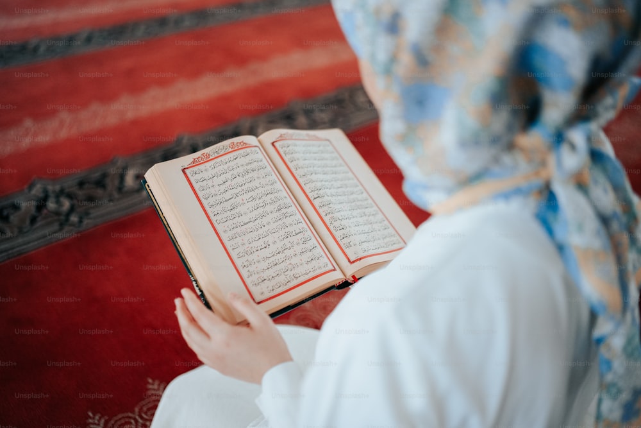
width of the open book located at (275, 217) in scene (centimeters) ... 25
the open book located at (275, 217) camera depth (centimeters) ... 62
